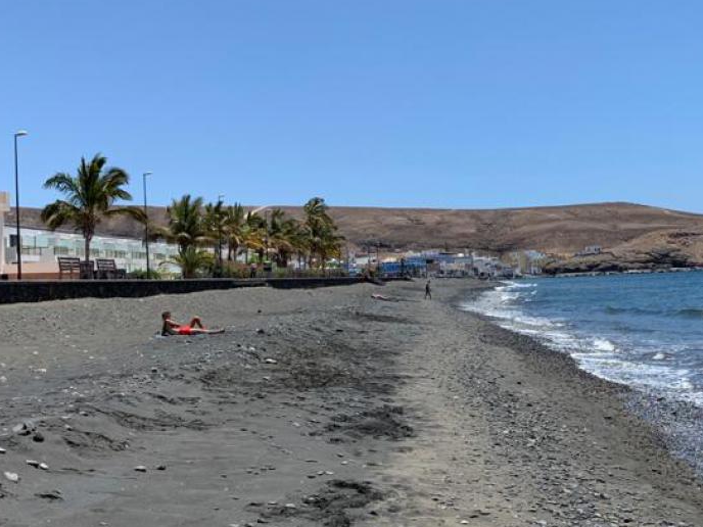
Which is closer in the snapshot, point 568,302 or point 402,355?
point 402,355

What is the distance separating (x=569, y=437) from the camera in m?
11.8

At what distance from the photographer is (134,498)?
6.67m

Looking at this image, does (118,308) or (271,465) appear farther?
(118,308)

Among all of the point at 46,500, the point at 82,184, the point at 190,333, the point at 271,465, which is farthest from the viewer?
the point at 82,184

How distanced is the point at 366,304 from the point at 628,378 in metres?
25.1

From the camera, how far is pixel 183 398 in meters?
10.8

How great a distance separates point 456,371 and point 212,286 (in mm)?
30463

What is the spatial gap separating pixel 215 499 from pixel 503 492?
293cm

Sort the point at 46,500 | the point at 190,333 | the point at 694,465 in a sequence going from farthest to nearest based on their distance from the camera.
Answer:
1. the point at 190,333
2. the point at 694,465
3. the point at 46,500

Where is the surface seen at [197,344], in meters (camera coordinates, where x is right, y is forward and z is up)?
(-3.15, 17.43, -1.69)

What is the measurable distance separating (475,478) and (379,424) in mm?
2707

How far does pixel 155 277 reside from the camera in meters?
52.3

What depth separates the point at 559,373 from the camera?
20.0 metres

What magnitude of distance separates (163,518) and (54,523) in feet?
2.58

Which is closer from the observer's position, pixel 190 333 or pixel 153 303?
pixel 190 333

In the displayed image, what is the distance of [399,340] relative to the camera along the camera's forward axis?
998 inches

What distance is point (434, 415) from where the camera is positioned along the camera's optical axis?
1245 centimetres

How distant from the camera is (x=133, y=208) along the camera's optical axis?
49.2 m

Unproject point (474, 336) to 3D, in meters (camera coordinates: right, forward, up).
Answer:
(4.44, 30.02, -2.64)

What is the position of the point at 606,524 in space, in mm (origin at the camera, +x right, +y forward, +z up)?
(2299, 7353, -2354)

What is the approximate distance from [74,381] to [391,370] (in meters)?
7.64

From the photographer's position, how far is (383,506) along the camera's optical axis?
287 inches
